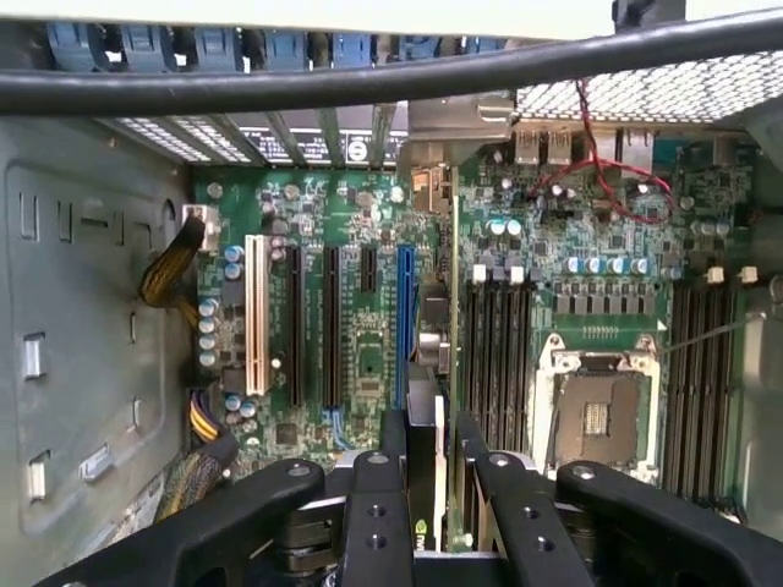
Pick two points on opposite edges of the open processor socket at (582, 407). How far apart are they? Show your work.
Physical size ≈ 8.0 cm
Edges: (529, 406), (659, 409)
Apparent size = √((659 − 529)² + (409 − 406)²) = 130 px
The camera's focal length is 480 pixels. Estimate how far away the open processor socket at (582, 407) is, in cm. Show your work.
Distance = focal length × physical size ÷ apparent size = 480 × 8.0 ÷ 130 = 29.5 cm
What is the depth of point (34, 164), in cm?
14.6
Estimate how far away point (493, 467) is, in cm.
10.8
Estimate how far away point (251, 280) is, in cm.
25.9
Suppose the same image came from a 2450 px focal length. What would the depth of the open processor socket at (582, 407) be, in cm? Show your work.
Distance = focal length × physical size ÷ apparent size = 2450 × 8.0 ÷ 130 = 150.8 cm
